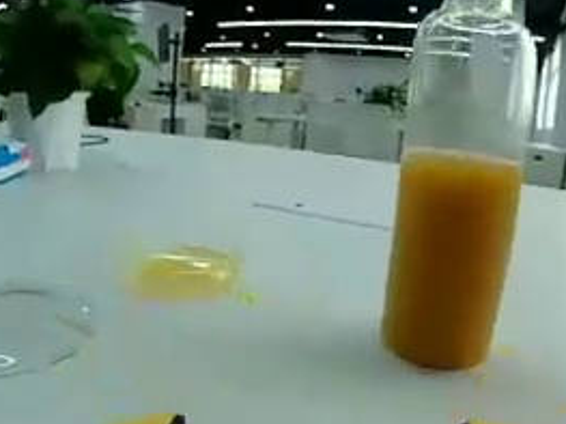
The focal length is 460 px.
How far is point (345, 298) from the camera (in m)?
0.32
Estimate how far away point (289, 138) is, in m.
4.43
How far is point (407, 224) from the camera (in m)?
0.24
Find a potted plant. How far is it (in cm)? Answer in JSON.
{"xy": [59, 48], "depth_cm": 57.8}
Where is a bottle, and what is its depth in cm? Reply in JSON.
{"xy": [470, 112], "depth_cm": 20.6}
